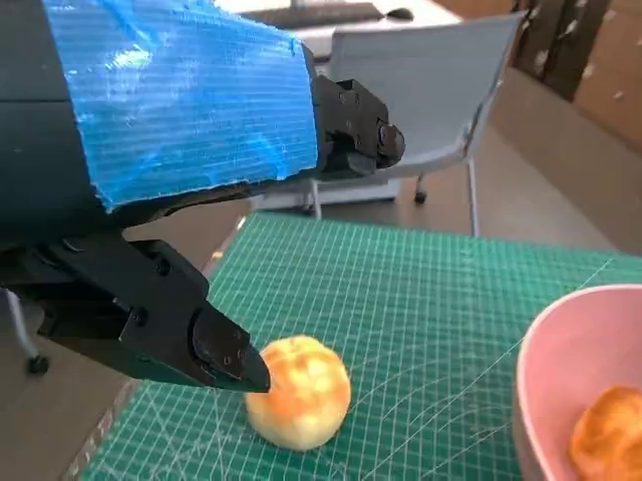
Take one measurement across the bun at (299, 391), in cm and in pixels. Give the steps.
True span ≈ 7.5 cm
Edge pixels: (280, 446), (318, 341)
Apparent span = √((318 − 280)² + (446 − 341)²) = 112 px
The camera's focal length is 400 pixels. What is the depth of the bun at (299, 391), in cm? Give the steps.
Depth = focal length × true span / apparent span = 400 × 7.5 / 112 = 26.8 cm
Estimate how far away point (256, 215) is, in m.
0.493
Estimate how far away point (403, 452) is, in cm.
27.1
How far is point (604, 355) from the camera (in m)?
0.262
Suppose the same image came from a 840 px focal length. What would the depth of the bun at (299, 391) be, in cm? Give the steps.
Depth = focal length × true span / apparent span = 840 × 7.5 / 112 = 56.2 cm
